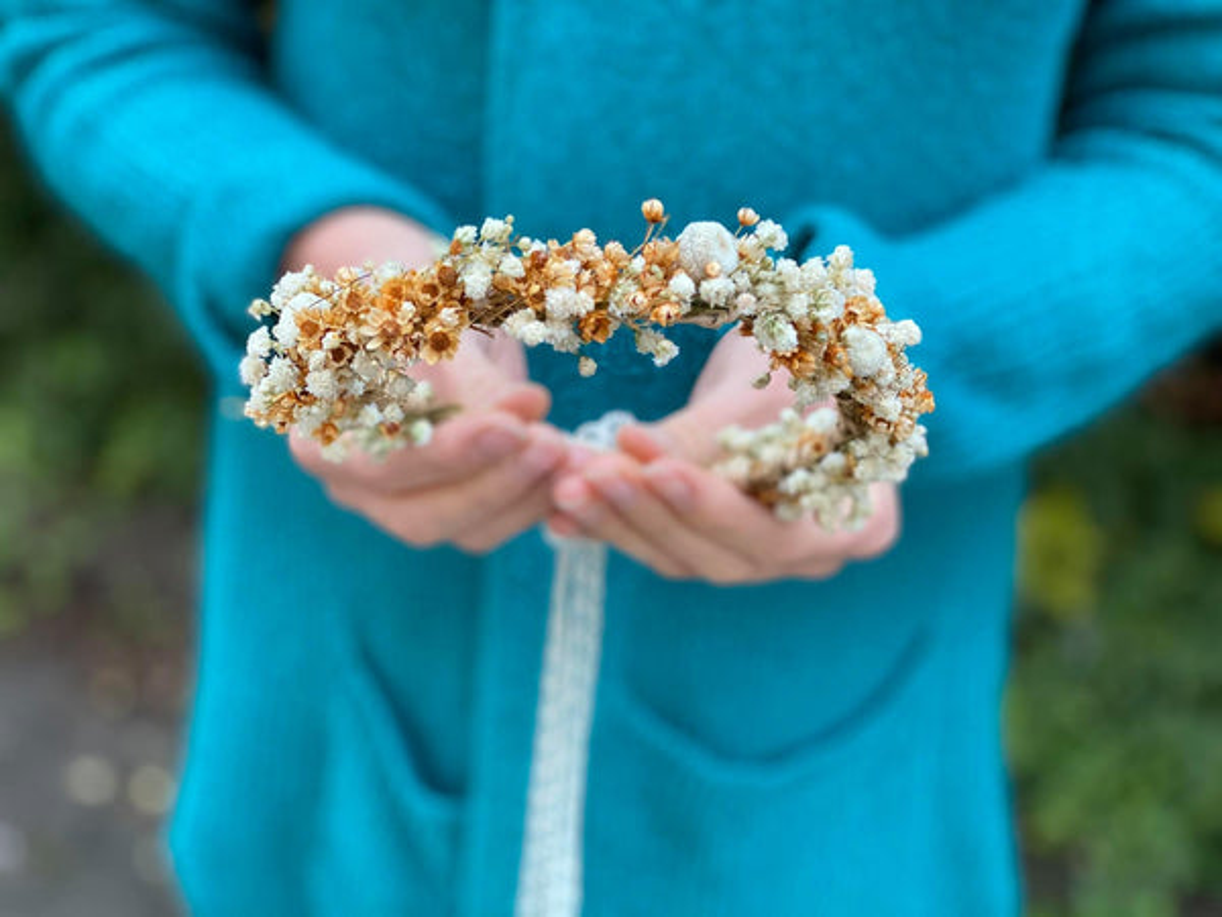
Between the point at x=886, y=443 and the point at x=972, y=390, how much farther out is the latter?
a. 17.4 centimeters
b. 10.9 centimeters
a
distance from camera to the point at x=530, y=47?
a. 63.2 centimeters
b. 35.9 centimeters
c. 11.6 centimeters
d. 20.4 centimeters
a
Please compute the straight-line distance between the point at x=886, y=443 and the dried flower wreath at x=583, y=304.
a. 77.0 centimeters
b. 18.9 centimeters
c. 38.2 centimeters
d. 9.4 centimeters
d
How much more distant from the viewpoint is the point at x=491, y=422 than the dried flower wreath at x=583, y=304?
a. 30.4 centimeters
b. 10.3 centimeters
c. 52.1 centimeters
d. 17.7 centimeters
b
